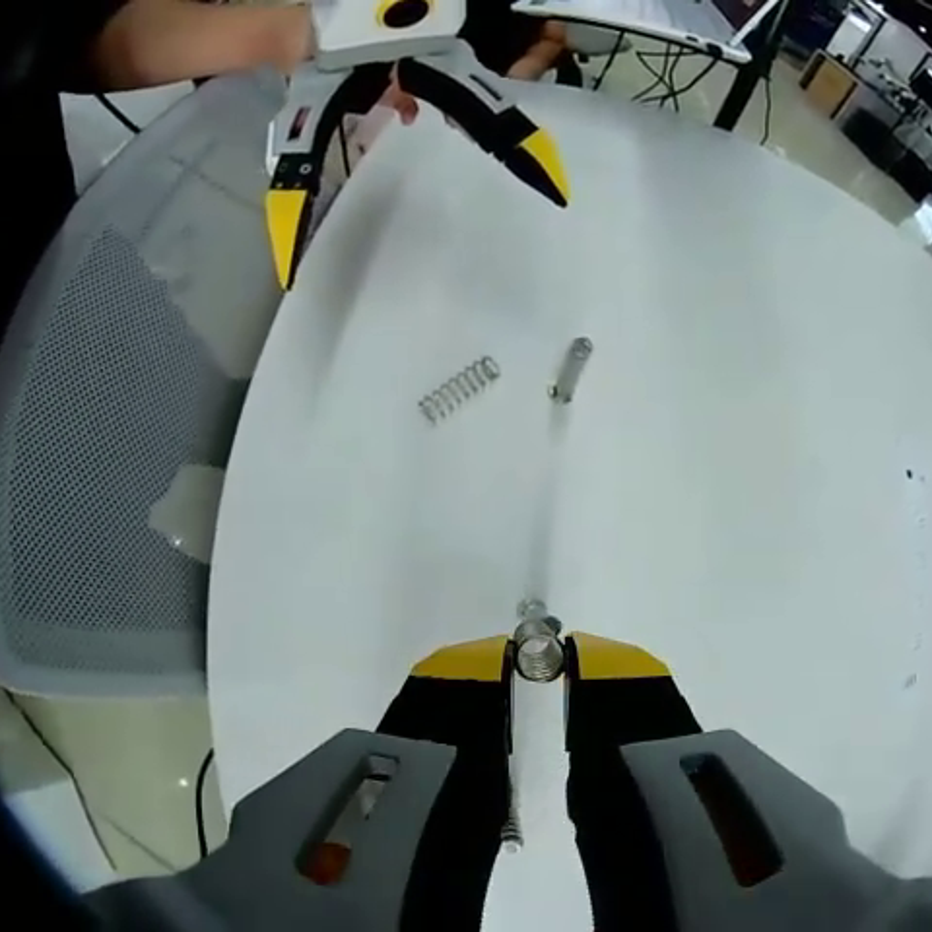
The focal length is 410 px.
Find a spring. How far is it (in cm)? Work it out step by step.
Position in the image: (480, 373)
Edges: (424, 415), (494, 363)
Span in pixels = sqrt((494 - 424)**2 + (415 - 363)**2) = 87 px
Physical span ~ 5.4 cm
Distance from the camera = focal length * physical span / span in pixels = 410 * 5.4 / 87 = 25.4 cm
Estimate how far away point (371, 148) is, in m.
0.308
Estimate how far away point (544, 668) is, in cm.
11.4
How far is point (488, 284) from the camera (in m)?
0.271
